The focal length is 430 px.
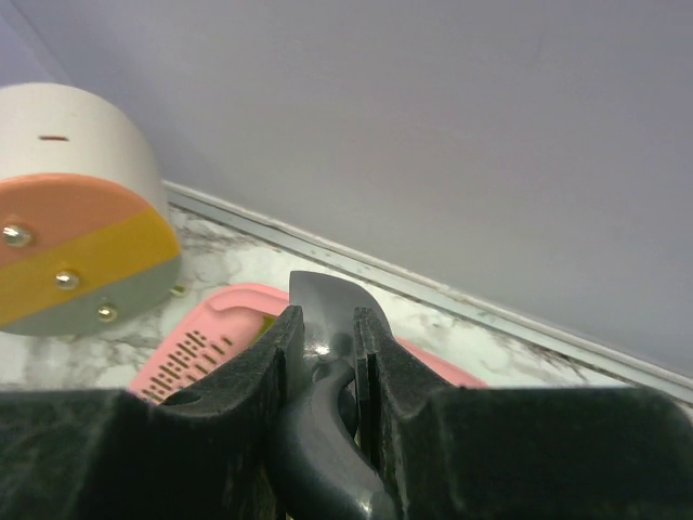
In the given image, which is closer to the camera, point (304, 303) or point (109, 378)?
point (304, 303)

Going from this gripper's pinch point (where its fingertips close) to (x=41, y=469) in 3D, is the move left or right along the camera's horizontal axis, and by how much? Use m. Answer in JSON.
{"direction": "left", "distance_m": 0.017}

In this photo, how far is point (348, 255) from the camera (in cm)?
59.6

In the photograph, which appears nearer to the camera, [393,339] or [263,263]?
[393,339]

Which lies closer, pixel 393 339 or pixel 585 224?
pixel 393 339

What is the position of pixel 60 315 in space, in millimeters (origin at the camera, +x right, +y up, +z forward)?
(-333, -62, 487)

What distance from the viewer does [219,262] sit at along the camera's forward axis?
1.983 ft

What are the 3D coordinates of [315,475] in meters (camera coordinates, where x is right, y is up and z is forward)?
(-0.006, -0.041, 0.082)

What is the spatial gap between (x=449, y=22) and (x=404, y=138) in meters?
0.117

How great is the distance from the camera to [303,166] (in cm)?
50.5

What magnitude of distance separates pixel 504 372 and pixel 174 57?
0.506m

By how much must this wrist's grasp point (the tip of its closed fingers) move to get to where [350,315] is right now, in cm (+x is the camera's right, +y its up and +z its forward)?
(0.8, -0.2, 1.3)

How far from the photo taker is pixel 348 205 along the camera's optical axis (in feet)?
1.725

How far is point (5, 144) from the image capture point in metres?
0.387

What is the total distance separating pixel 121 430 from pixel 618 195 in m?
0.385

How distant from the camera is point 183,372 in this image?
16.48 inches

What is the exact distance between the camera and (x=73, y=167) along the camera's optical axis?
0.385 m

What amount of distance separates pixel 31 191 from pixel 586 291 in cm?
53.9

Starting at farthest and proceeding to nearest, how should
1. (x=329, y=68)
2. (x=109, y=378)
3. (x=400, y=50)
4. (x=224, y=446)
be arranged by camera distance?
(x=109, y=378)
(x=329, y=68)
(x=400, y=50)
(x=224, y=446)

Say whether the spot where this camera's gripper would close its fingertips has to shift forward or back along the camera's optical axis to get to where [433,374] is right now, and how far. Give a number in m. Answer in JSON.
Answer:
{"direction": "back", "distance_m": 0.060}

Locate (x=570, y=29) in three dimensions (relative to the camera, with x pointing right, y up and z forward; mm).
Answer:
(138, 144, 261)

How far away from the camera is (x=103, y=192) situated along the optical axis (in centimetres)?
39.8

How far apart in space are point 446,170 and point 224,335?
275mm

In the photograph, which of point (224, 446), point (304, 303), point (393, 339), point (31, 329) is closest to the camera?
point (224, 446)

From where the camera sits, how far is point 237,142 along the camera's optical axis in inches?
20.83

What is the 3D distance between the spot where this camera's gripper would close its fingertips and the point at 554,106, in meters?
0.255

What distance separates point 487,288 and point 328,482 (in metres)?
0.477
